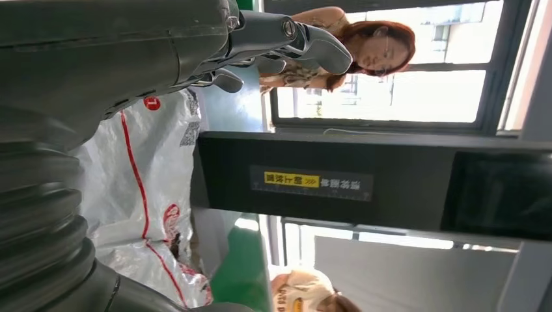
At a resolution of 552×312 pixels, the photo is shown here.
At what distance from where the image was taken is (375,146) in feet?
1.23
